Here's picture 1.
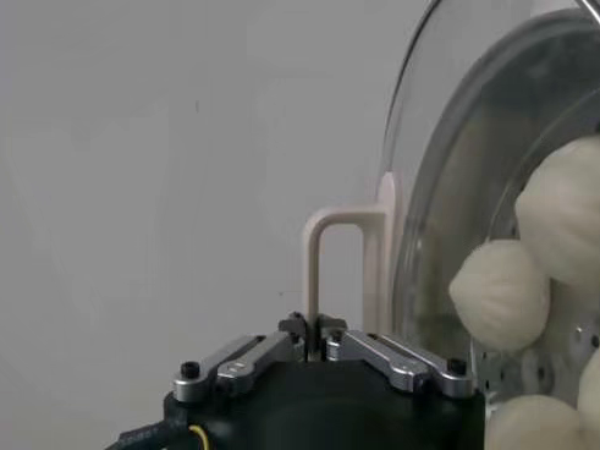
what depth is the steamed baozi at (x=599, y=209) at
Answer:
0.190m
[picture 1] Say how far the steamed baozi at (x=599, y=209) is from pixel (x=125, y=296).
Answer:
0.513m
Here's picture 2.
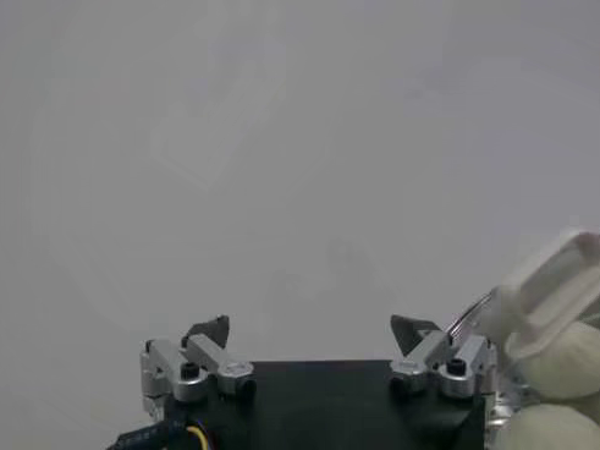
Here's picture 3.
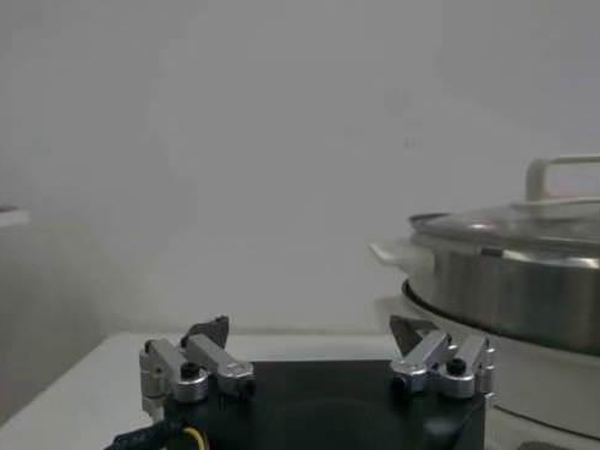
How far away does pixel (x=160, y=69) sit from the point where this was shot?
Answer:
0.650m
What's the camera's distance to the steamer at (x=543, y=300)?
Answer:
0.265m
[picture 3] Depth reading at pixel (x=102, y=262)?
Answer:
0.680m
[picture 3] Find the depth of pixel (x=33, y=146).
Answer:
0.659m
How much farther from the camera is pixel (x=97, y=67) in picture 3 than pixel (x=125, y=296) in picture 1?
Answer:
0.121m
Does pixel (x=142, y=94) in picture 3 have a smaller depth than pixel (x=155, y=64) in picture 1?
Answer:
No
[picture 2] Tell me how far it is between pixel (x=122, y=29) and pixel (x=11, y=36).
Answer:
0.165m
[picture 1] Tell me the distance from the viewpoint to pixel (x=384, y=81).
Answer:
0.513m
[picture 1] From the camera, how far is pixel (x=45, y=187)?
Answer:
0.523m
